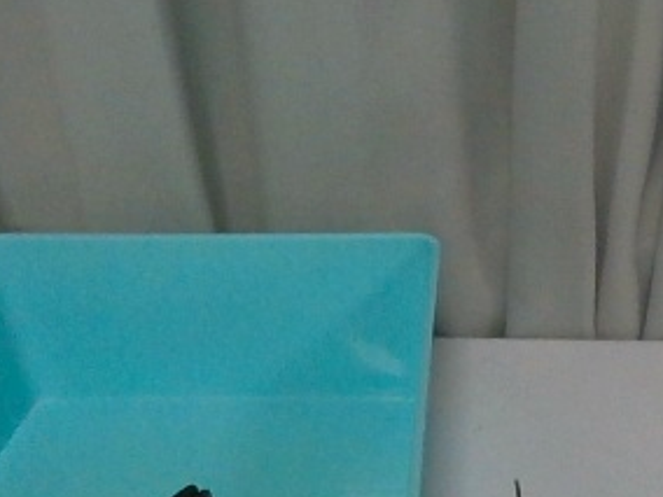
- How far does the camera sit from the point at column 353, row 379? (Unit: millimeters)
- 523 mm from the camera.
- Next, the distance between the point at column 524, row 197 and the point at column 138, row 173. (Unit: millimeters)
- Roughly 211 mm in a straight line.
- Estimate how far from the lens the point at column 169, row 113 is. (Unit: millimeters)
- The point at column 169, row 113 sits about 513 mm away.
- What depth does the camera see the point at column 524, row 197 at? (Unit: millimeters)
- About 507 mm.
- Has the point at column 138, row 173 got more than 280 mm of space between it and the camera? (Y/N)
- Y
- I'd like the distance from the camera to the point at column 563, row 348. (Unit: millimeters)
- Somewhere near 557 mm.
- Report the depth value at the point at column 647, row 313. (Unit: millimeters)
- Roughly 546 mm.
